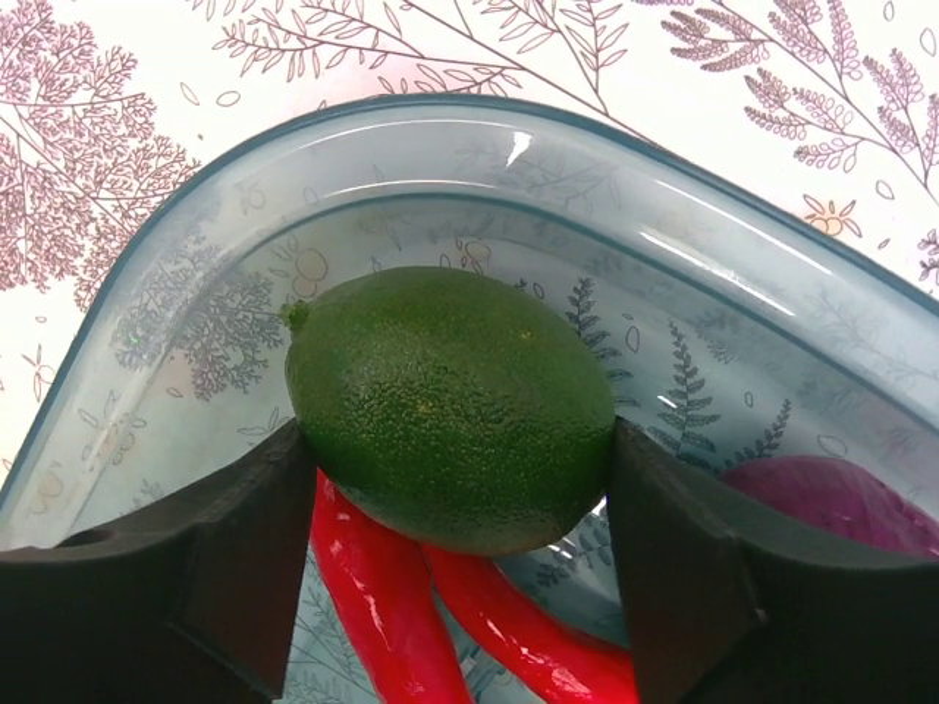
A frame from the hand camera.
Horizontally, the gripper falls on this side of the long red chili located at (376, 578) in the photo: right
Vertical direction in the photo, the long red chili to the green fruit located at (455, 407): up.
